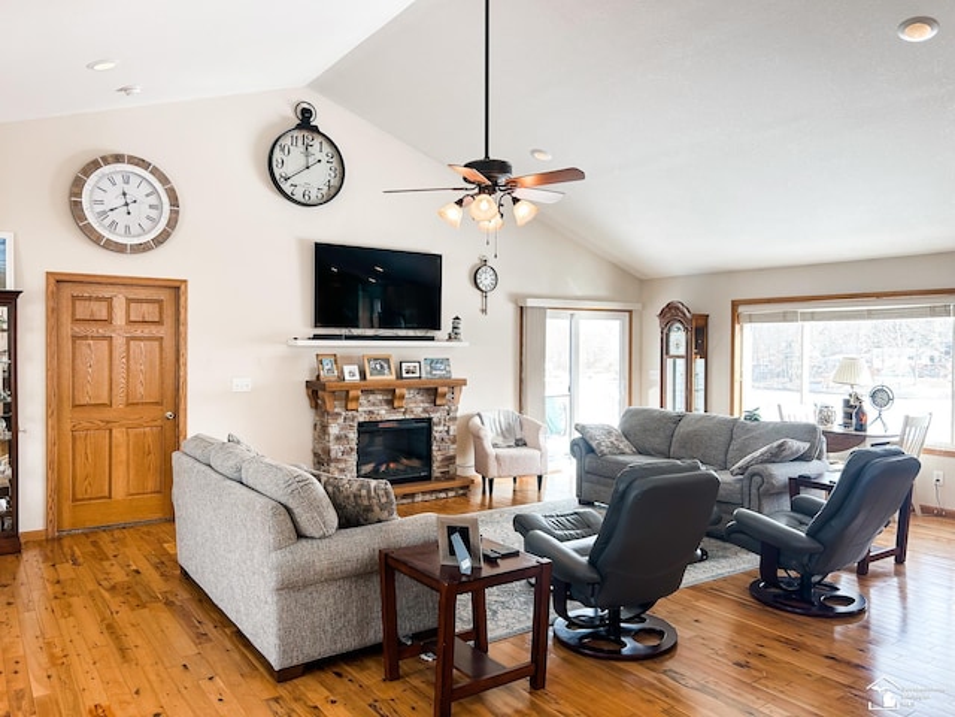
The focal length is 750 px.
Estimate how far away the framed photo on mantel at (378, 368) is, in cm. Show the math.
Endpoints: (363, 367), (393, 367)
Real span ≈ 27.9 cm
Apparent span = 393 - 363 = 30 px
Depth = focal length * real span / apparent span = 750 * 27.9 / 30 = 697.5 cm
